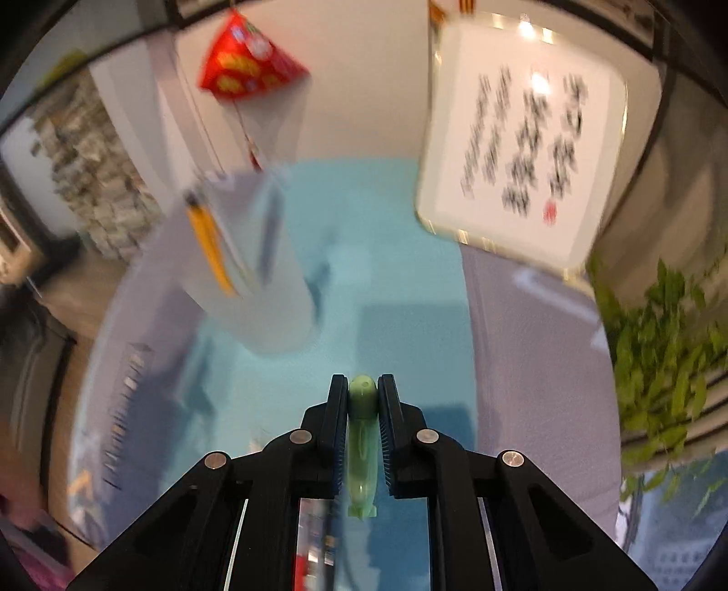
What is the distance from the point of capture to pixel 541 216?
222 millimetres

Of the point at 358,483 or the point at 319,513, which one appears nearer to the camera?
the point at 358,483

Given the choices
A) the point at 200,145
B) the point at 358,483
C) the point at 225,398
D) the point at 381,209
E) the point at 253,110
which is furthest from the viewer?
the point at 200,145

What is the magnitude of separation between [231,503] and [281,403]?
15.0cm

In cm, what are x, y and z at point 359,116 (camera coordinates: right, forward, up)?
(-0.6, 47.3, 39.7)

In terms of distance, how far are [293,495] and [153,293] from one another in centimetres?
33.0

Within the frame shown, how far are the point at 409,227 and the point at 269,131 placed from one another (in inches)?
18.47

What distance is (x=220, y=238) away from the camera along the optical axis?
0.17 metres

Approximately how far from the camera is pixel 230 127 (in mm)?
502

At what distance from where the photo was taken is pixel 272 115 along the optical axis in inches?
18.85

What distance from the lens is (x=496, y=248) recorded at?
0.854 feet

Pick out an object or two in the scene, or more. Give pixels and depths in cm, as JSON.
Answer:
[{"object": "framed sign", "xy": [523, 141], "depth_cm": 19.2}, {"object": "worktop", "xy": [401, 318], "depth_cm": 23.5}, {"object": "cup", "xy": [259, 291], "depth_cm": 15.3}, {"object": "green marker", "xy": [361, 436], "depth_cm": 11.8}]

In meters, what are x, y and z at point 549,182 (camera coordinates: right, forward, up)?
(0.177, 0.200, 0.121)

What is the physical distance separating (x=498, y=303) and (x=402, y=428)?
19.0 centimetres

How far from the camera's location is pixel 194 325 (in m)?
0.25

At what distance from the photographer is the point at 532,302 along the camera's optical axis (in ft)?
0.76

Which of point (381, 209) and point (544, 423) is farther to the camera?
point (381, 209)

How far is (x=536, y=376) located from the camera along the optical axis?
0.20 metres
